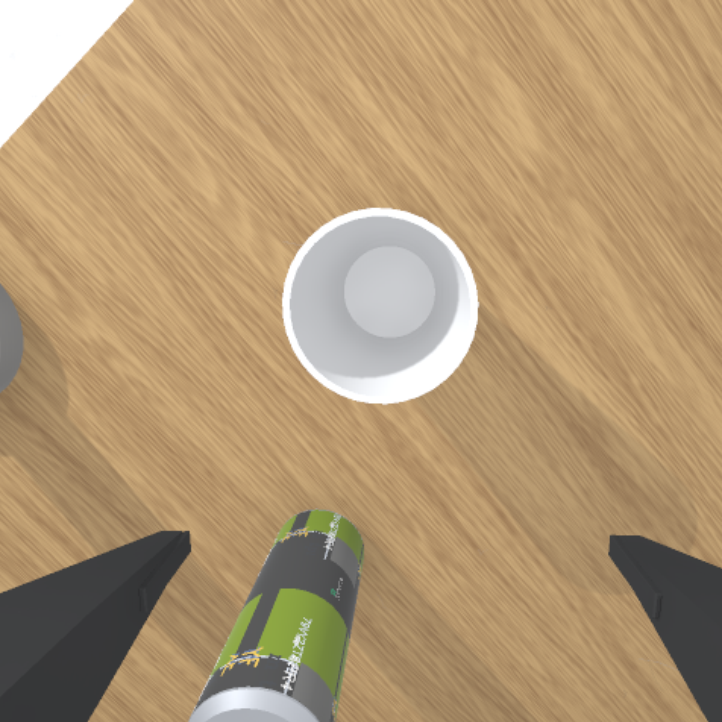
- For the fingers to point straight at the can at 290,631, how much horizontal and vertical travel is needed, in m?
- 0.044m left / 0.087m down
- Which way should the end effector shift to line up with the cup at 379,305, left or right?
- left
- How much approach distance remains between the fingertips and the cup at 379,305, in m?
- roughly 0.173m
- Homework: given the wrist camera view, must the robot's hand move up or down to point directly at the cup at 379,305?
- up
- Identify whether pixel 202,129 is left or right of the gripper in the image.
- left
